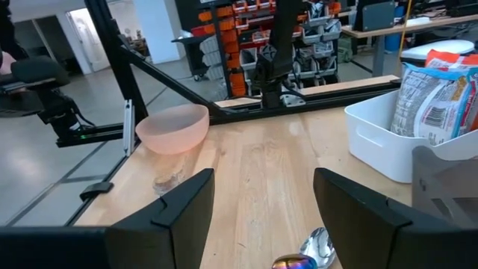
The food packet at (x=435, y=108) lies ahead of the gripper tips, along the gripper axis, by 0.259 metres.
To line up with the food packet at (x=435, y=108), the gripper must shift right.
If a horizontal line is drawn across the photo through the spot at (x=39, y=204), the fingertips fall above it.
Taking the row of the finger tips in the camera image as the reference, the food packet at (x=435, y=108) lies above it.
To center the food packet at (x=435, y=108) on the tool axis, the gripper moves 0.286 metres to the right and 0.033 metres down.
